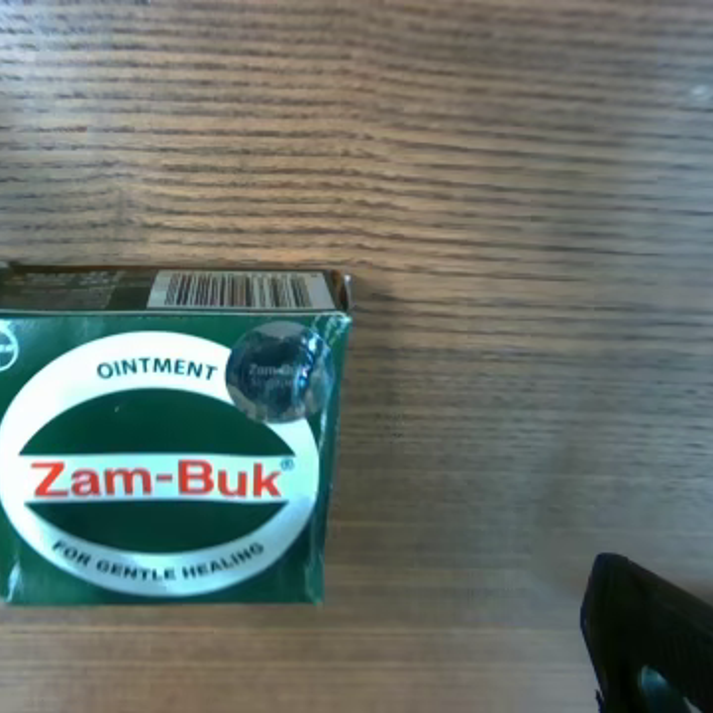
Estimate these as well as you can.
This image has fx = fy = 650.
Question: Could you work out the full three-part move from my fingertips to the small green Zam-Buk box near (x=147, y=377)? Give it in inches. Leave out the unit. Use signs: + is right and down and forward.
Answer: [-0.8, -0.9, +0.9]

